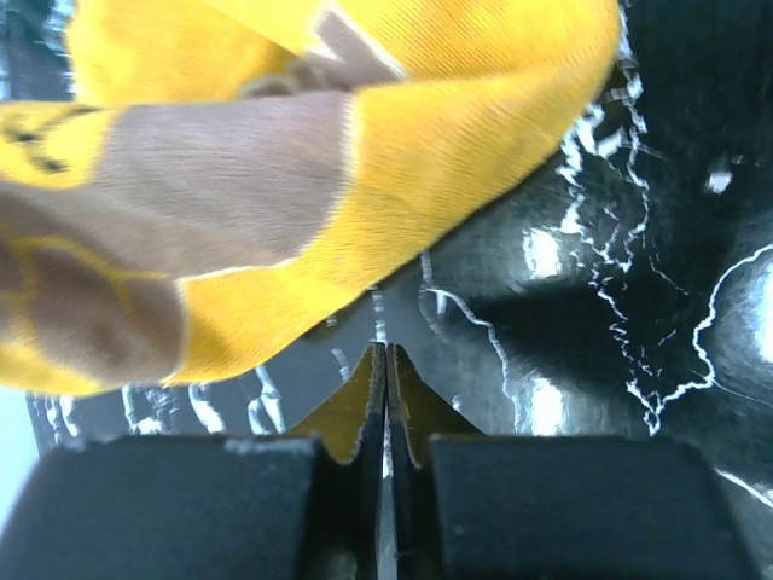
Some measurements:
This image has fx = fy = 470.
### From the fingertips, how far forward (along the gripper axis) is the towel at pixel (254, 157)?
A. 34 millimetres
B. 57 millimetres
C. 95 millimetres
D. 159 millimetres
A.

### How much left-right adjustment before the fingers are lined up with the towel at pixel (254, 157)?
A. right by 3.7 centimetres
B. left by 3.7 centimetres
B.

